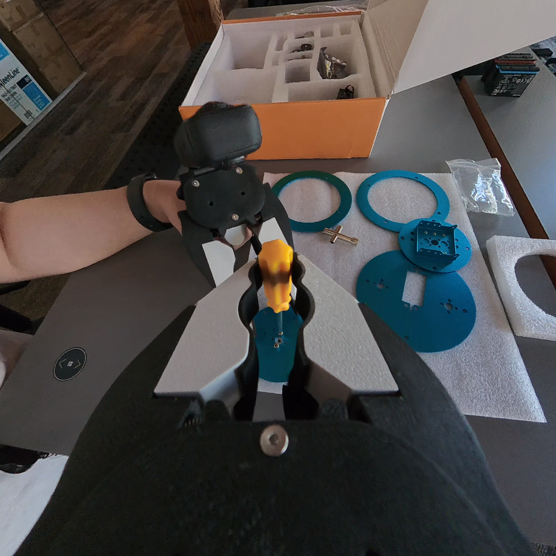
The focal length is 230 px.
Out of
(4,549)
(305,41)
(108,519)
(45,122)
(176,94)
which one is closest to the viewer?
(108,519)

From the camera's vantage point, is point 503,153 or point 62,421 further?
point 503,153

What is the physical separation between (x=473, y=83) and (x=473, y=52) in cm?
28.2

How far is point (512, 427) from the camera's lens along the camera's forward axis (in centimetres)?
19.8

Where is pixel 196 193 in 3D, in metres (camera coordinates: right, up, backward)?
(-0.070, 0.073, -0.200)

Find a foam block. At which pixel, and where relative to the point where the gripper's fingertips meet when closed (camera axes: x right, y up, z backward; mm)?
[523,285], offset (271, -22, -102)

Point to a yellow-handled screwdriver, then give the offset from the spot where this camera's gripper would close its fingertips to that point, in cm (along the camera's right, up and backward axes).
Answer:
[276, 285], offset (0.1, -1.7, 2.9)

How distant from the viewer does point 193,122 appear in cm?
12.2

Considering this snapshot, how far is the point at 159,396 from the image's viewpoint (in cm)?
6.3

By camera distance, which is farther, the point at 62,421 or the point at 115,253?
the point at 115,253

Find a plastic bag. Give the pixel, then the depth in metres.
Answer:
[481, 189], 0.304 metres

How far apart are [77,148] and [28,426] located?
2.348 meters

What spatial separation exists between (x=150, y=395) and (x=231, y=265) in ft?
0.517

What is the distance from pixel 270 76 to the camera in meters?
0.404

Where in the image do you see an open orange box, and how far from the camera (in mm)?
(301,129), 343 mm

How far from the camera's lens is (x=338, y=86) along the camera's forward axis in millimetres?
364

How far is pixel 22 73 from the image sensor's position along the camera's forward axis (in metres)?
1.935

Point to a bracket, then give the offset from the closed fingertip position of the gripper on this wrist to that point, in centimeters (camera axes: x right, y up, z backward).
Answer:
(434, 243), offset (19.1, 2.8, -12.9)

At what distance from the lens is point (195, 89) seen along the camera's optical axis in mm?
368

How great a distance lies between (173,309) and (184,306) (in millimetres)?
13

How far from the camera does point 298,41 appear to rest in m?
0.448

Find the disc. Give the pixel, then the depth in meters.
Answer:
[270, 358], 0.233 meters

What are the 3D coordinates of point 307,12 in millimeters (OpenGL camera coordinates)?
(89, 793, -695)
